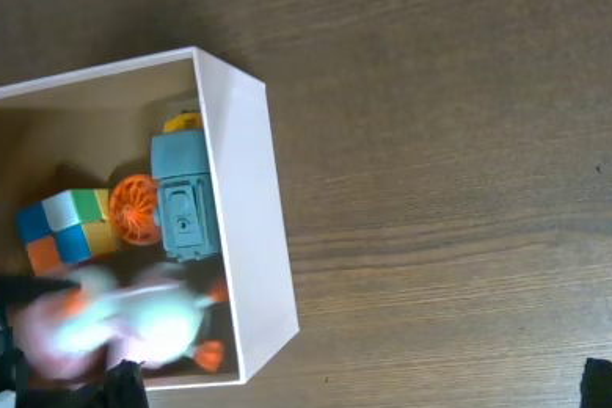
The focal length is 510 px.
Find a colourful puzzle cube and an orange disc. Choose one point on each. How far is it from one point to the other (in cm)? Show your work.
Colourful puzzle cube: at (66, 233), depth ≈ 34.9 cm
Orange disc: at (132, 196), depth ≈ 36.7 cm
Offset across the image ≈ 4.6 cm
Depth offset = 36.7 - 34.9 = 1.8 cm
Straight-line distance = √(offset across the image² + depth offset²) = √(4.6² + 1.8²) = 4.9 cm
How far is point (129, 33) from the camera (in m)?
0.395
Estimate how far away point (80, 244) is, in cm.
34.8
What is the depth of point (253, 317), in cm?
29.6
